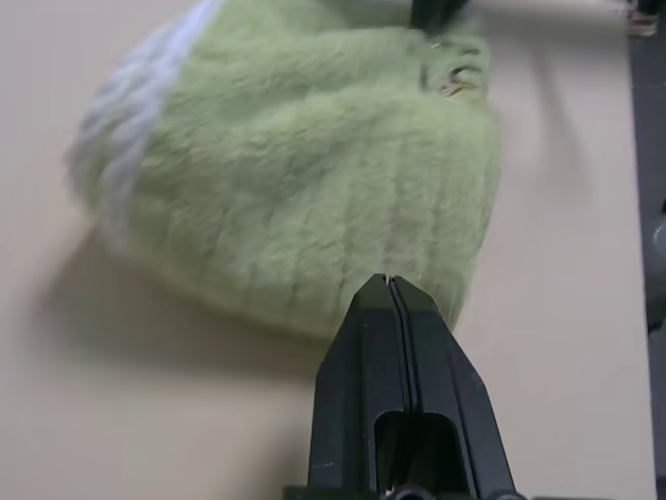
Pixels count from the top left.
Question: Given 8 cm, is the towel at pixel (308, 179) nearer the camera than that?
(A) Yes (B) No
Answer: B

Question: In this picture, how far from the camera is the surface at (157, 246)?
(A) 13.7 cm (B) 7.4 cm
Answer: A

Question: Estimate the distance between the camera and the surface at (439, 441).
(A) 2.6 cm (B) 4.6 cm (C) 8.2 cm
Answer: C

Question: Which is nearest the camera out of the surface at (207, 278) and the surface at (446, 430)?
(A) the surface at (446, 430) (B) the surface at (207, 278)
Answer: A

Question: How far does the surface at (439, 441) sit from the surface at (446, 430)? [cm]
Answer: 0.3 cm

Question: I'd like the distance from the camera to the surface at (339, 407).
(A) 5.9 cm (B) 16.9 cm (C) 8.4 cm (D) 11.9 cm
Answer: C

